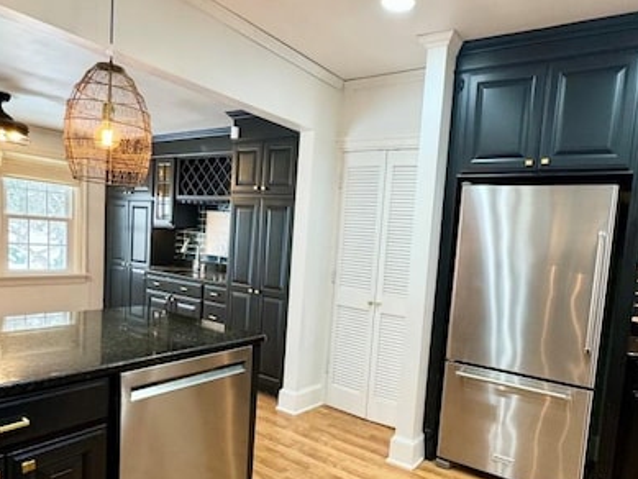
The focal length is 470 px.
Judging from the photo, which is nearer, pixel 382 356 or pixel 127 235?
pixel 382 356

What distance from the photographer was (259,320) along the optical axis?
394cm

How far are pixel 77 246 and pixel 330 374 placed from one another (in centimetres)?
397

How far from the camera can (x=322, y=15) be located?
267 centimetres

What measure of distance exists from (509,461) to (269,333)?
209 centimetres

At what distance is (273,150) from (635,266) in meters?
2.75

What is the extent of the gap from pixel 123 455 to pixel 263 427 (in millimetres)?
1755

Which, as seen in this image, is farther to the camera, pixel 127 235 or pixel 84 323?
pixel 127 235

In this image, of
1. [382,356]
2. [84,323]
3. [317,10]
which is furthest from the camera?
[382,356]

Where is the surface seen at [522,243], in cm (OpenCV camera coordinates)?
(113, 3, 249)

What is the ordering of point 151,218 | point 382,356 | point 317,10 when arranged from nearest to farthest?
point 317,10, point 382,356, point 151,218

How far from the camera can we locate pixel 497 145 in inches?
103

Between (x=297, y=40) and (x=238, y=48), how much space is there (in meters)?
0.39

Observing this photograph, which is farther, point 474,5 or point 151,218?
point 151,218

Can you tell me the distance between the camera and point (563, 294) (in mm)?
2336

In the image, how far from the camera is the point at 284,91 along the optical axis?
319cm

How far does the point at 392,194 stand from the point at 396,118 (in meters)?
0.54

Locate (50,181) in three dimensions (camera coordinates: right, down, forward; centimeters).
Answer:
(-309, -64, 579)

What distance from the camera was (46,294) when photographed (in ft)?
19.0

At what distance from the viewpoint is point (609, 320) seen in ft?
7.39

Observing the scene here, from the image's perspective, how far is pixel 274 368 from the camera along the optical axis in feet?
12.5

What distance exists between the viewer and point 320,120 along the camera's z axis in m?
3.52

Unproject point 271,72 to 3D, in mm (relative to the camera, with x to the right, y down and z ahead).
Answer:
(-280, -1028, 3078)
